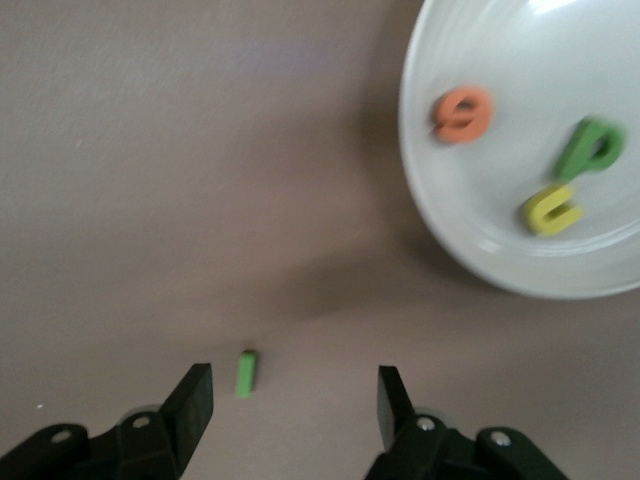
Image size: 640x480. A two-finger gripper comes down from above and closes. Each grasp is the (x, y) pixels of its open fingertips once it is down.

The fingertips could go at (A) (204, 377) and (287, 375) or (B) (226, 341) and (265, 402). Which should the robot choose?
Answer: A

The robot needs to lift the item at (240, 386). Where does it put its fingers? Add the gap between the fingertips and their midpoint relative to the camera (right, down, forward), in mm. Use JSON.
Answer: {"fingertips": [[205, 371], [288, 374]], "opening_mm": 51, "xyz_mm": [-47, 82, 241]}

